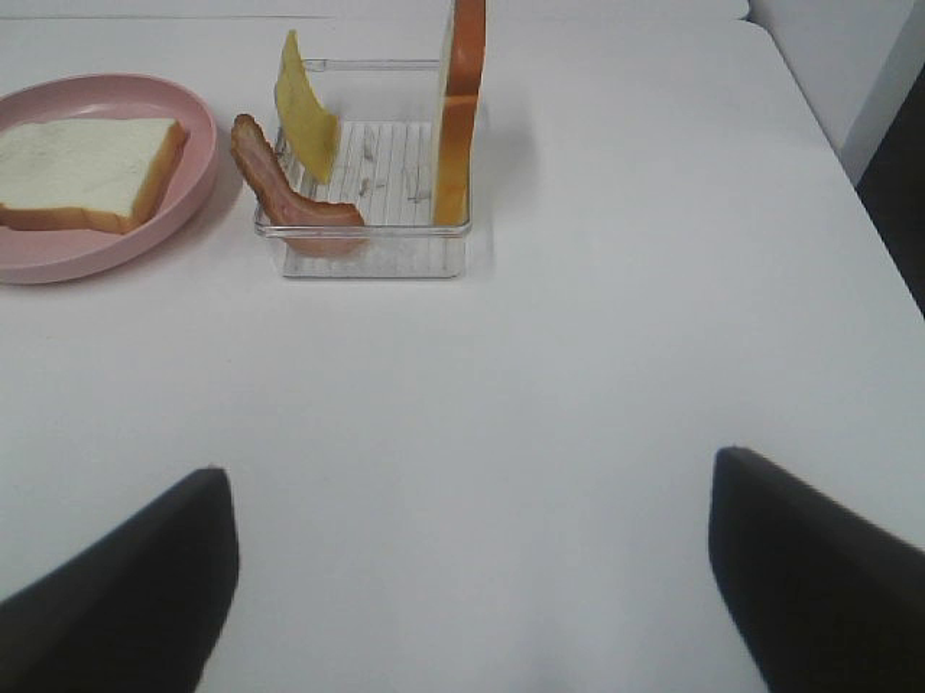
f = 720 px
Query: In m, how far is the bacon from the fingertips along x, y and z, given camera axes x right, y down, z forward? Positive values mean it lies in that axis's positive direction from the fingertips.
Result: -0.112, -0.103, 0.332
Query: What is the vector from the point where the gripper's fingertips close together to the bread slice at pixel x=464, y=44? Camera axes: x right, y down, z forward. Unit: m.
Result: 0.001, -0.186, 0.287
